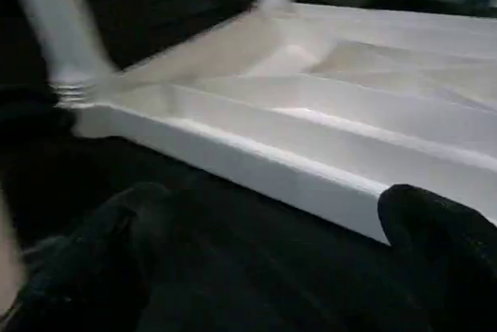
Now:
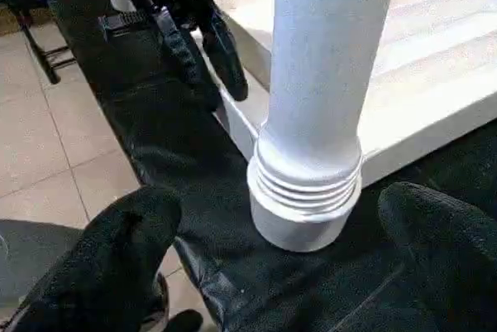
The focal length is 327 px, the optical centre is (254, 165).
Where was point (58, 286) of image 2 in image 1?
on the gripper
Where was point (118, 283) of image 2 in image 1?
on the gripper
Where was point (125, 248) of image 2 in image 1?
on the gripper
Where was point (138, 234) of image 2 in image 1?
on the gripper
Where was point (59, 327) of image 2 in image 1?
on the gripper
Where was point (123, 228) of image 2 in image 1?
on the gripper
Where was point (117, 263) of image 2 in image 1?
on the gripper
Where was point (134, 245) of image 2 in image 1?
on the gripper
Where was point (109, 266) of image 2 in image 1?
on the gripper
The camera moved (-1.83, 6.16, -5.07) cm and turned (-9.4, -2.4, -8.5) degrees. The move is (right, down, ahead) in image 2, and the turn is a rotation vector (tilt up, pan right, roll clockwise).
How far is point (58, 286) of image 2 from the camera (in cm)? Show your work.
Same point in image 1: it moves with the camera, so can't triangulate
Estimated depth ≈ 5.7 cm
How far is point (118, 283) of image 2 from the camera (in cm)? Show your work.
Same point in image 1: it moves with the camera, so can't triangulate
Estimated depth ≈ 6.7 cm
